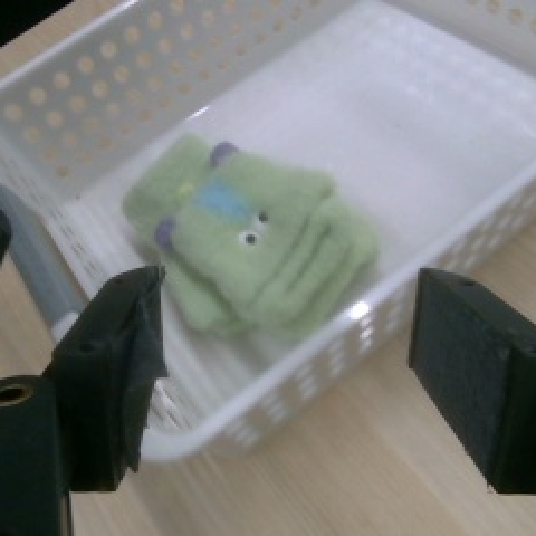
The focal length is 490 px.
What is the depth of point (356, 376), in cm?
21.6
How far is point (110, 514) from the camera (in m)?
0.212
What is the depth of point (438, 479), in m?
0.191
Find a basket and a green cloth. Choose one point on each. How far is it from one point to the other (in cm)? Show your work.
Basket: at (461, 103), depth ≈ 27.2 cm
Green cloth: at (264, 244), depth ≈ 20.9 cm
Difference in the image plane ≈ 14.1 cm
Depth difference = 27.2 - 20.9 = 6.3 cm
Total distance = √(difference in the image plane² + depth difference²) = √(14.1² + 6.3²) = 15.4 cm
